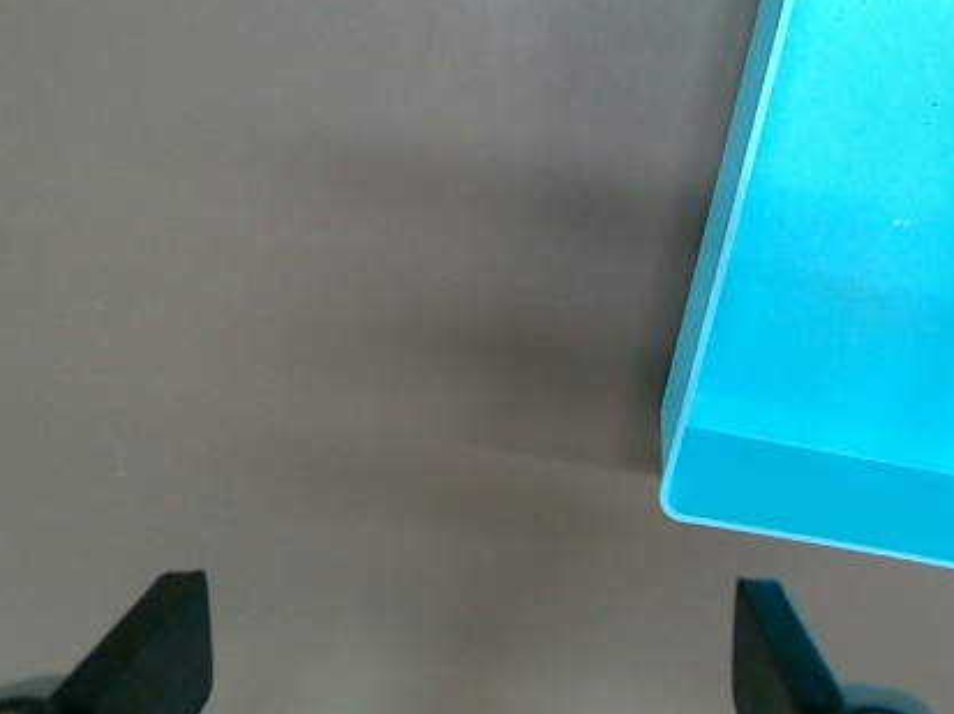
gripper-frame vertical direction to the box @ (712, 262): Up.
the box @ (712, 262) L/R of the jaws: Right.
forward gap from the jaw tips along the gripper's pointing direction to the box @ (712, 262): 0.295 m.
